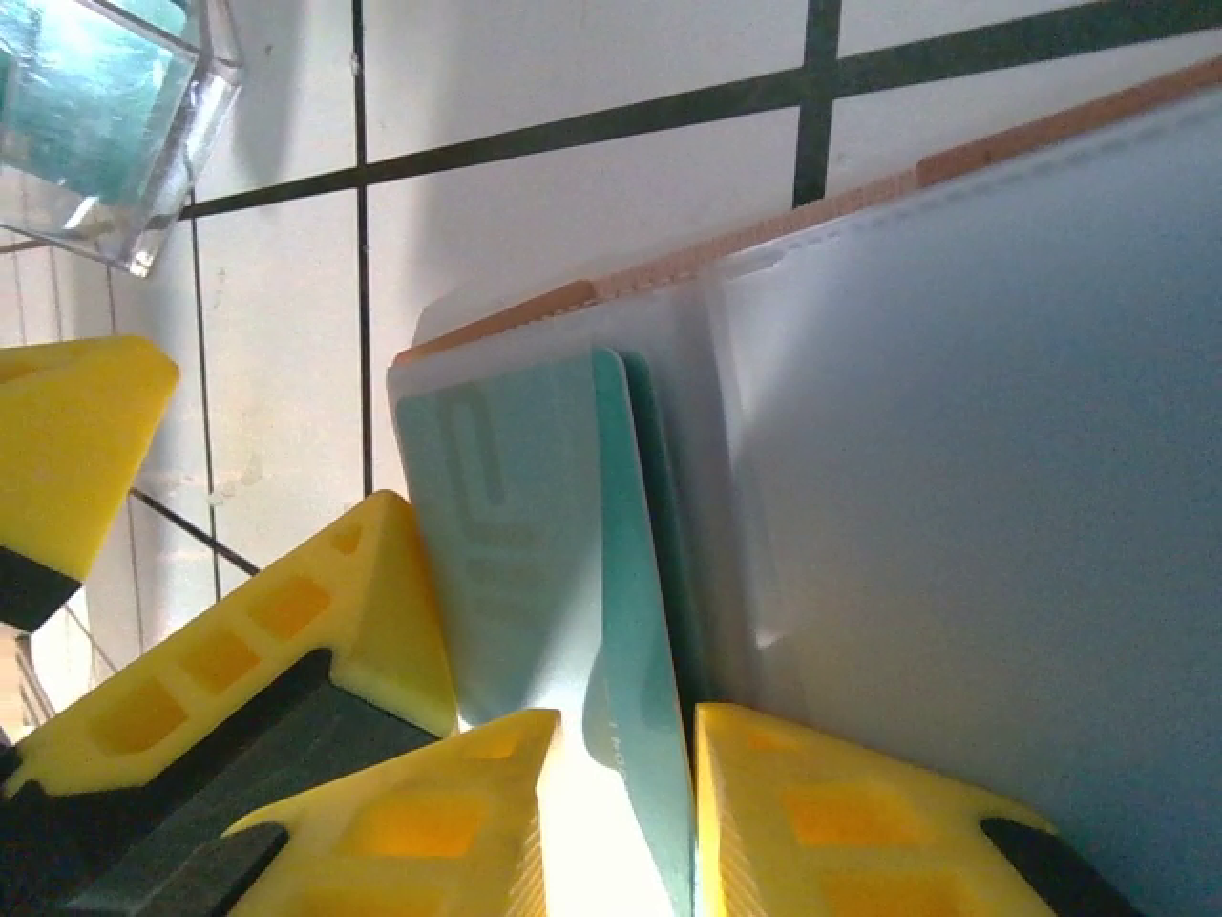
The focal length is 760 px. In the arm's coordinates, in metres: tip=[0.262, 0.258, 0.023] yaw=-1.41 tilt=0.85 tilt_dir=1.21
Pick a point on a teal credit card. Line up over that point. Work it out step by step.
Teal credit card: at (524, 457)
Spot straight below the gripper: (646, 735)
Error right in the image ≈ -0.019 m
Error up in the image ≈ 0.034 m
Image right, in the arm's axes = (cos(yaw), sin(yaw)) = (cos(-1.41), sin(-1.41)) = (0.160, -0.987)
Image up, in the arm's axes = (-sin(yaw), cos(yaw)) = (0.987, 0.160)
Move = error right × image right + error up × image up = -0.019 × (0.160, -0.987) + 0.034 × (0.987, 0.160) = (0.031, 0.024) m
Target = tip + move = (0.262, 0.258) + (0.031, 0.024) = (0.293, 0.282) m
Distance to move = √(0.031² + 0.024²) = 0.039 m
Lined up already (within 0.02 m)? 0.039 ≥ 0.02, so no
